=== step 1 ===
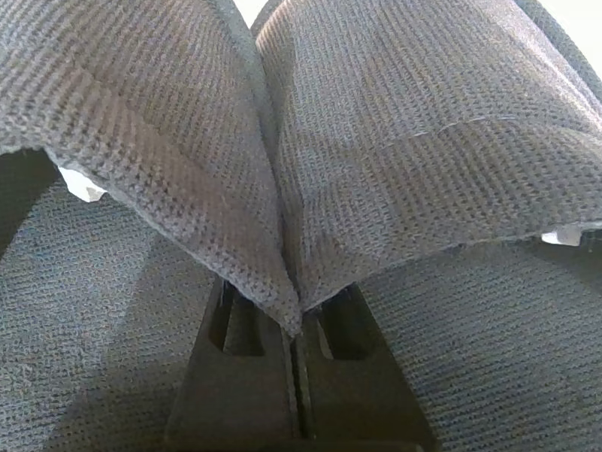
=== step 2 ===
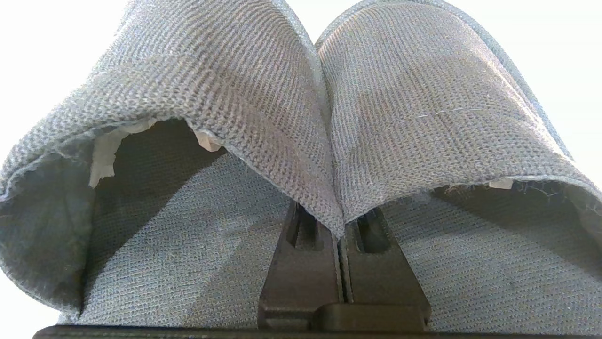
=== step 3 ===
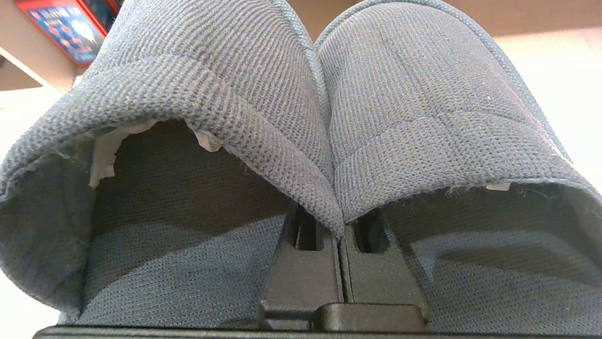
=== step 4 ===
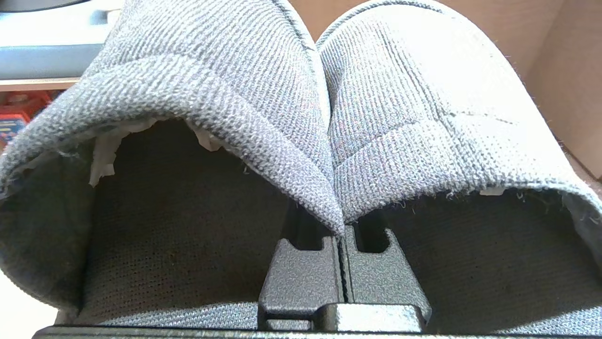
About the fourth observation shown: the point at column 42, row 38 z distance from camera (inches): 27.4
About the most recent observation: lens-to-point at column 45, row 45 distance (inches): 27.3
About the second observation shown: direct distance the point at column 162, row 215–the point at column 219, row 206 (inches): 1.1
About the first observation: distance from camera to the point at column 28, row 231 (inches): 5.6
